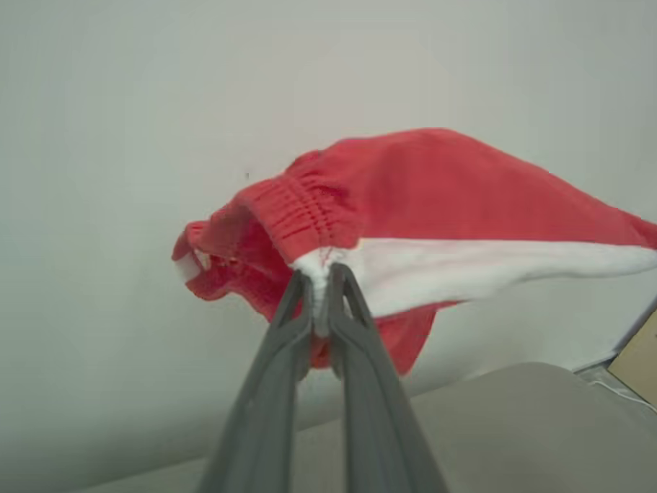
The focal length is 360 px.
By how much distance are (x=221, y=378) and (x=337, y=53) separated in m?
0.349

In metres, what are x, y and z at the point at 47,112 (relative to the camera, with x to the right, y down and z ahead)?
(-0.183, -0.087, 0.217)

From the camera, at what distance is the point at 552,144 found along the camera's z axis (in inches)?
17.40

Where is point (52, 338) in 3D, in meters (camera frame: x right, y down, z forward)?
(-0.237, 0.079, 0.292)

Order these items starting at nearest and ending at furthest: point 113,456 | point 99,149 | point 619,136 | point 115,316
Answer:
point 99,149, point 115,316, point 113,456, point 619,136

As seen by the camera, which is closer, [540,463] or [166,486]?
[166,486]

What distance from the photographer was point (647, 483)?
461 millimetres

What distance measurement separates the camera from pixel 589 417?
57.1cm

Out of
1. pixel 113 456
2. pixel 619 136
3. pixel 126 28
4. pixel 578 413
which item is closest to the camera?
pixel 126 28

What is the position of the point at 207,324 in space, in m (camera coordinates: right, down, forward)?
(-0.121, 0.078, 0.352)

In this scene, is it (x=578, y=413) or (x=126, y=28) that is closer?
(x=126, y=28)

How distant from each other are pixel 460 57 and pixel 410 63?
0.185 feet

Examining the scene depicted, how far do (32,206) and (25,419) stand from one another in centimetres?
22.4

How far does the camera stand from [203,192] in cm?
28.6

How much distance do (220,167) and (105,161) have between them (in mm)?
81

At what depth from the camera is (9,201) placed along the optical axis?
0.231m

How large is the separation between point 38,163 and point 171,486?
32.3 cm

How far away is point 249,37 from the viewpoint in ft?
0.811

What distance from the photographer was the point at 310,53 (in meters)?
0.270

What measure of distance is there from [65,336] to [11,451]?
0.158 metres

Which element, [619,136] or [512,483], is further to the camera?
[619,136]

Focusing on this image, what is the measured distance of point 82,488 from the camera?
394 millimetres

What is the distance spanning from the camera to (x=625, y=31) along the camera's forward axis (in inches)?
16.02
